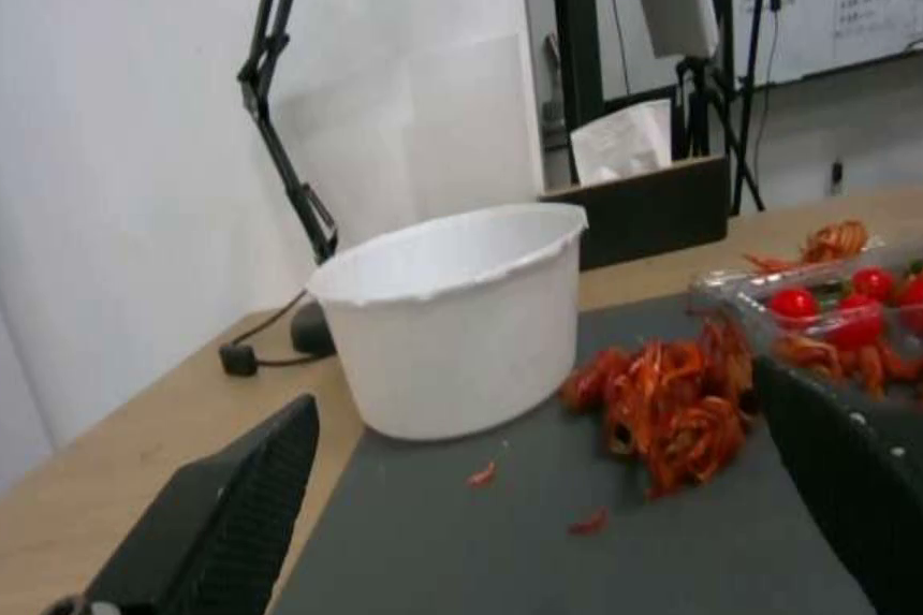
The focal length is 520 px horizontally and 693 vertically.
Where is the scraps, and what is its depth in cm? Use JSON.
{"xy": [670, 406], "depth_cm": 31.1}
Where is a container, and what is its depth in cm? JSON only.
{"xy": [885, 289], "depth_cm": 37.4}
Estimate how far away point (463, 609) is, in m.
0.260
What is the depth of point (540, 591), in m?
0.258
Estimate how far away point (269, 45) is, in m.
0.618
